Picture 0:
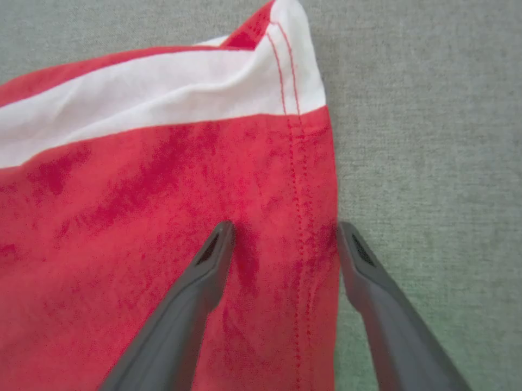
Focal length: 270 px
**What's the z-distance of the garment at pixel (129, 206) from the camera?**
12.0 cm

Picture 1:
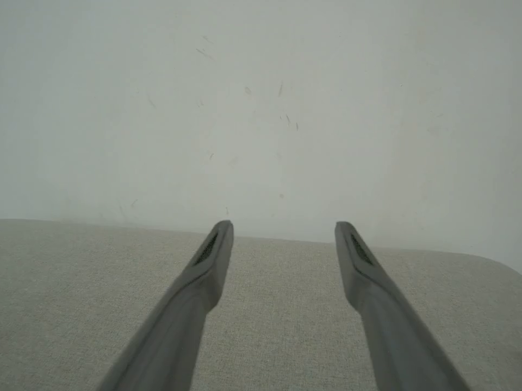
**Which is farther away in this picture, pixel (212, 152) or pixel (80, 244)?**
pixel (212, 152)

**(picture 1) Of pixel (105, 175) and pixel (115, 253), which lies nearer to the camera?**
pixel (115, 253)

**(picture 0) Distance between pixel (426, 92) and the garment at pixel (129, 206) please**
13.2 cm

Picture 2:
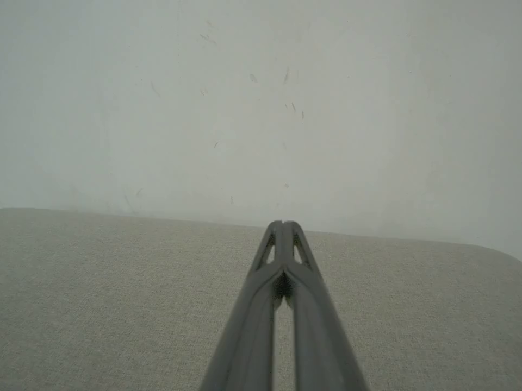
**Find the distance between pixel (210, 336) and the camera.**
26.7 cm

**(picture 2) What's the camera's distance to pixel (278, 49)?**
46.6 cm

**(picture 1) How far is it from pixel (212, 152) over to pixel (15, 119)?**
46.6 cm

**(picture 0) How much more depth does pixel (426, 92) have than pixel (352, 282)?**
2.4 cm

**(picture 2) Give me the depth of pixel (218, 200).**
61.3 cm

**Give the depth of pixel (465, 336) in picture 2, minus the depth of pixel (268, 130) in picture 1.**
-28.1 cm

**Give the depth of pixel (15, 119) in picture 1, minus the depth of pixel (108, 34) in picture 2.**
11.2 cm

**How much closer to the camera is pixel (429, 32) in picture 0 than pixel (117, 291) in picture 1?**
23.6 cm

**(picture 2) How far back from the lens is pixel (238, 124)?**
53.4 cm

